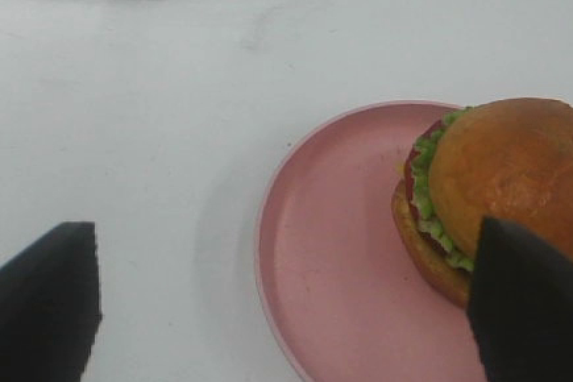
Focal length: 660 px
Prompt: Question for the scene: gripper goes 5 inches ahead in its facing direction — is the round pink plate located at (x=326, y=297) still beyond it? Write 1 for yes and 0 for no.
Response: 1

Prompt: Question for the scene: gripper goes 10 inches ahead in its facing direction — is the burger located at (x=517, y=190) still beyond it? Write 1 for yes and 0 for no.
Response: 0

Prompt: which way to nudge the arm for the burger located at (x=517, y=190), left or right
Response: right

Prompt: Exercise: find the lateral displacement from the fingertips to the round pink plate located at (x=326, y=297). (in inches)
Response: 1.1 right

